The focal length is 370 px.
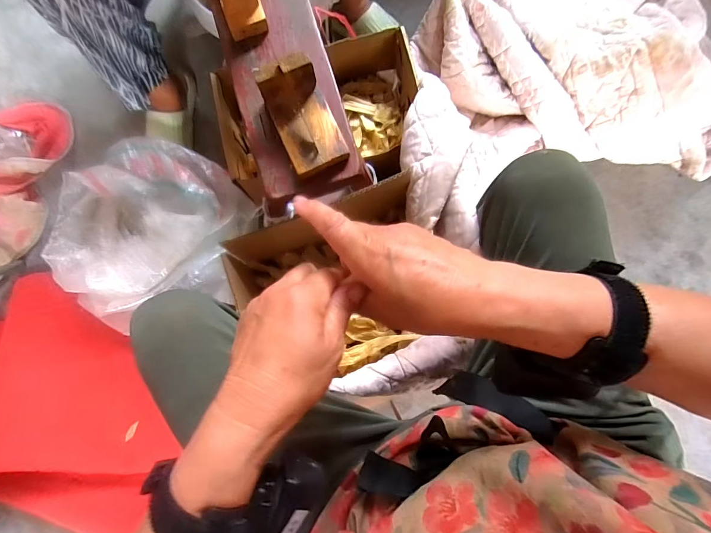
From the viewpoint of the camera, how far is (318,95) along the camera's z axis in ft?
1.37

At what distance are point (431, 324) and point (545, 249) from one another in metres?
0.19

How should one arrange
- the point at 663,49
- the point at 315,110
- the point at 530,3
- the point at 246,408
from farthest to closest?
the point at 530,3 > the point at 663,49 > the point at 315,110 > the point at 246,408

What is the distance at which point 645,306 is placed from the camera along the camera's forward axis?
22.0 cm

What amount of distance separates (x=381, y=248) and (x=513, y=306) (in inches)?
3.35

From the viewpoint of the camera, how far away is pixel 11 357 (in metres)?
0.72

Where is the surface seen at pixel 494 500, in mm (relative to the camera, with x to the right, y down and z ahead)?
(88, 149, 236)

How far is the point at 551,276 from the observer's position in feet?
0.76

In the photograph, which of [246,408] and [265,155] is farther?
[265,155]

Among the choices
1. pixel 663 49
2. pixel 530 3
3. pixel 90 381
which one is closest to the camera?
pixel 663 49

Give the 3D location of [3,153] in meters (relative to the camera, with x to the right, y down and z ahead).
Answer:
(-0.859, -0.275, 0.893)

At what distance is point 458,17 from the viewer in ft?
2.30

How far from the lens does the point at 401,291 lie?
0.23 m

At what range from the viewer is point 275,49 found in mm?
445

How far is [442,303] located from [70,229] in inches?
36.75

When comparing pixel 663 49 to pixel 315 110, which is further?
pixel 663 49

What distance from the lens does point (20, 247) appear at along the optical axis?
85.9 cm

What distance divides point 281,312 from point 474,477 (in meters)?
0.18

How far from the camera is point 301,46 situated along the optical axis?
445mm

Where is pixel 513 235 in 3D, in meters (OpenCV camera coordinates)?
(0.159, -0.031, 0.376)

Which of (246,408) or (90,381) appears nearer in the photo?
(246,408)

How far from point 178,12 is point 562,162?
100.6cm

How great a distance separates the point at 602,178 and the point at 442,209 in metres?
0.58
